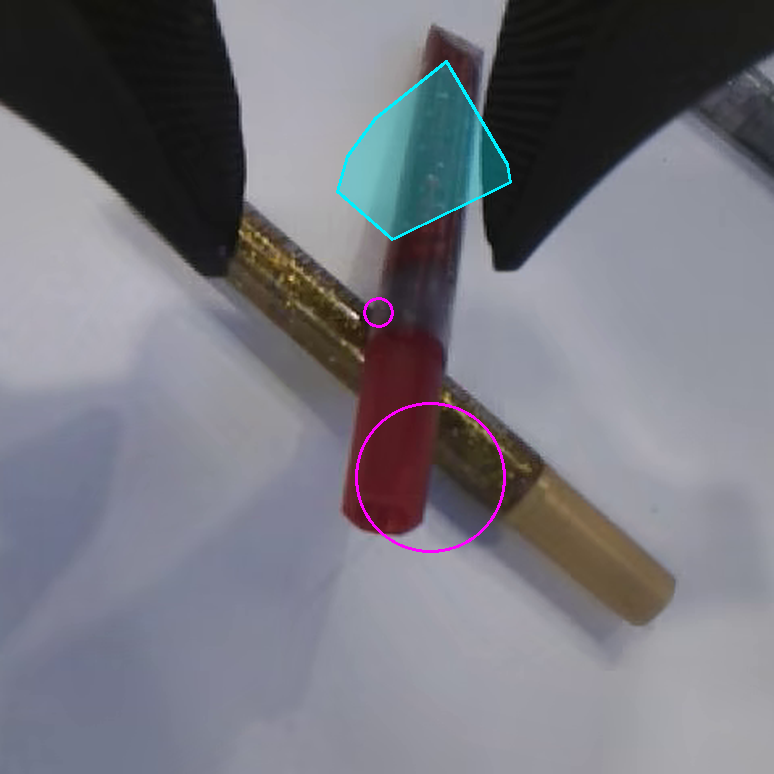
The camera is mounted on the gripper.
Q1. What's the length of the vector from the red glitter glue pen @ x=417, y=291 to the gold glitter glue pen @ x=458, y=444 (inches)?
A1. The distance is about 1.1 in.

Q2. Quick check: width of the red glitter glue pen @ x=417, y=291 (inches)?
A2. I'd put it at 0.6 in.

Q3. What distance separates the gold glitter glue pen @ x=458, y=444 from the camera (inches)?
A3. That's 5.7 in.

